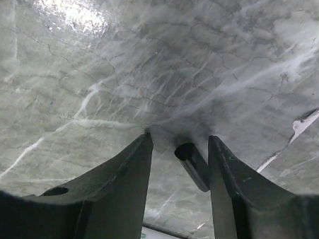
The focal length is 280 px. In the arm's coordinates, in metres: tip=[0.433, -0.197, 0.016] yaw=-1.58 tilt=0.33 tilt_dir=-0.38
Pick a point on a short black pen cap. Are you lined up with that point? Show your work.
Short black pen cap: at (193, 165)
Going straight down, the gripper lands at: (179, 137)
Error right in the image: about 0.006 m
Error up in the image: about -0.014 m
Image right, in the arm's axes = (cos(yaw), sin(yaw)) = (cos(-1.58), sin(-1.58)) = (-0.009, -1.000)
Image up, in the arm's axes = (-sin(yaw), cos(yaw)) = (1.000, -0.009)
Move = error right * image right + error up * image up = 0.006 * (-0.009, -1.000) + (-0.014) * (1.000, -0.009) = (-0.014, -0.006) m
Target = tip + move = (0.433, -0.197) + (-0.014, -0.006) = (0.419, -0.203) m
Length of the move = sqrt((-0.014)^2 + (-0.006)^2) = 0.015 m
Lined up (within 0.02 m)? 0.015 < 0.02, so yes
